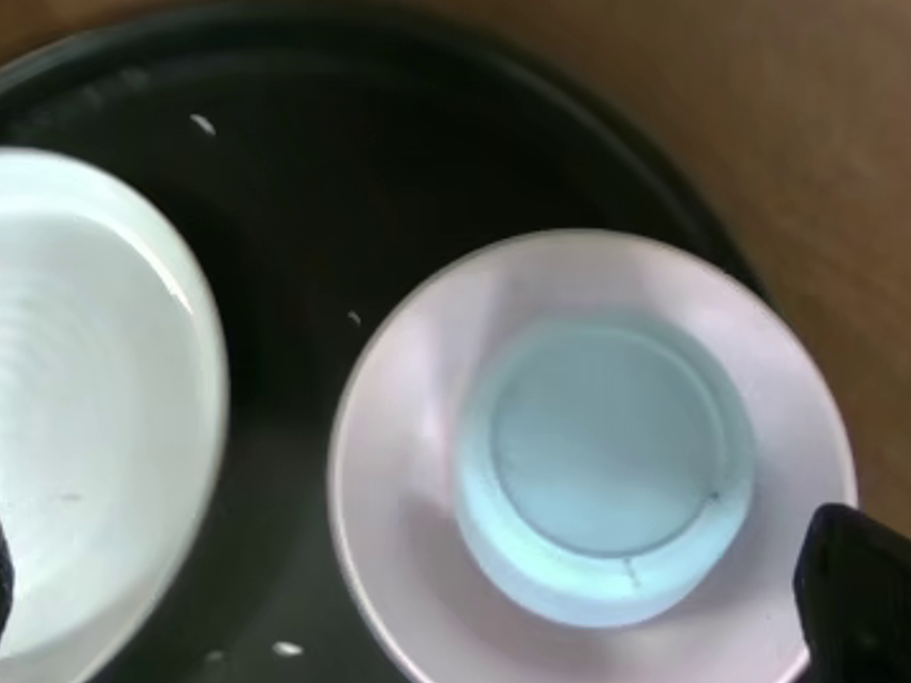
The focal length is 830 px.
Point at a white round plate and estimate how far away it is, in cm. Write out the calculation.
Location: (480, 651)
Endpoints: (331, 465), (851, 465)
Span in pixels = 851 - 331 = 520 px
True span ~ 12.2 cm
Depth = focal length * true span / span in pixels = 830 * 12.2 / 520 = 19.5 cm
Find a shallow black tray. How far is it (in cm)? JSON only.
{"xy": [343, 140], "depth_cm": 29.6}
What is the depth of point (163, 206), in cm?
29.8
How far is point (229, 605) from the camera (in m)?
0.24
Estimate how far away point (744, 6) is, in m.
0.29
